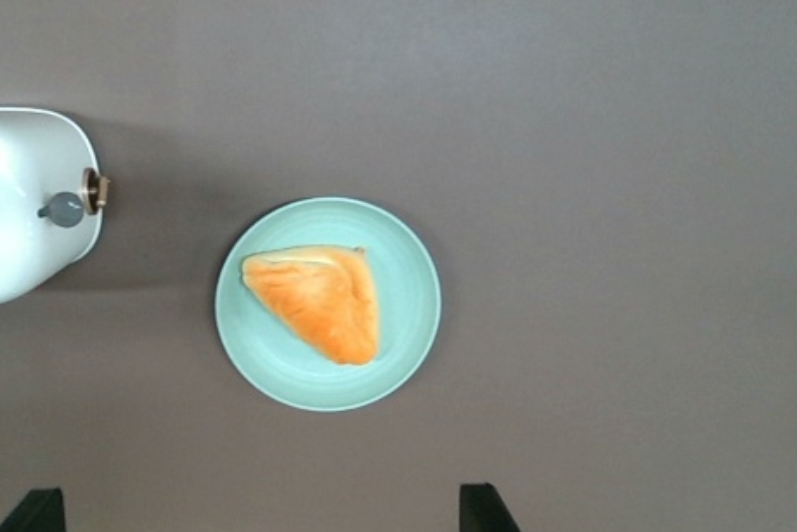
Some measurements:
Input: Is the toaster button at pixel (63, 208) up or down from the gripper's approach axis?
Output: Up.
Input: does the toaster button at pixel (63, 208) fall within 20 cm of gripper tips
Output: No.
